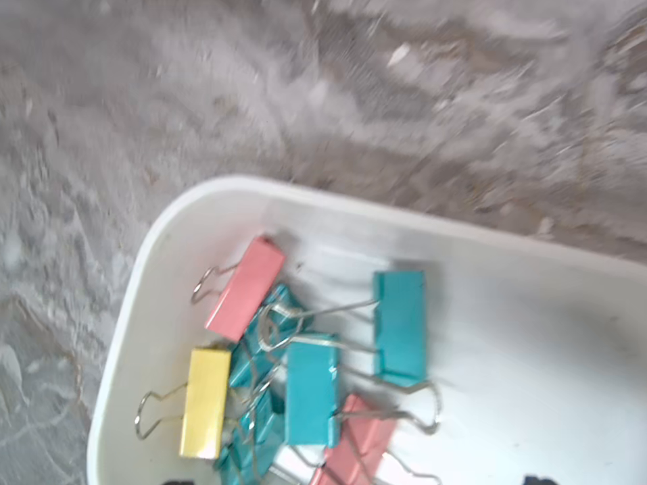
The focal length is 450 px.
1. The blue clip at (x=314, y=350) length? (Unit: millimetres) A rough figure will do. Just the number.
51
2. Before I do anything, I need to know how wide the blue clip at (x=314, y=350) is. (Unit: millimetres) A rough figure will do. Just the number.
25
